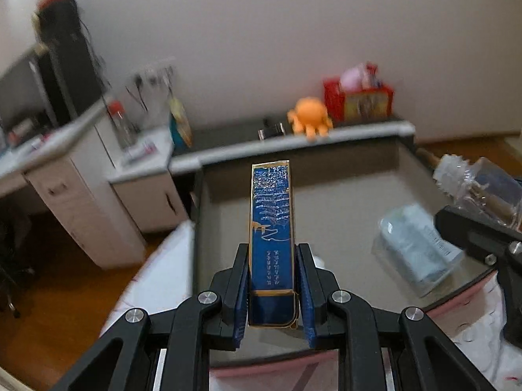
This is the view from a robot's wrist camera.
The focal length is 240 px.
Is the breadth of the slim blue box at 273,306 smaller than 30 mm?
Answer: Yes
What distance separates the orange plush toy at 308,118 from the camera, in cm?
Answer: The estimated depth of the orange plush toy at 308,118 from the camera is 99.8 cm.
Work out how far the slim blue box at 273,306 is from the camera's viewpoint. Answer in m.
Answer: The estimated depth of the slim blue box at 273,306 from the camera is 0.089 m.
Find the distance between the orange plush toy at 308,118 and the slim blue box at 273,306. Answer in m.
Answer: The orange plush toy at 308,118 and the slim blue box at 273,306 are 0.985 m apart.
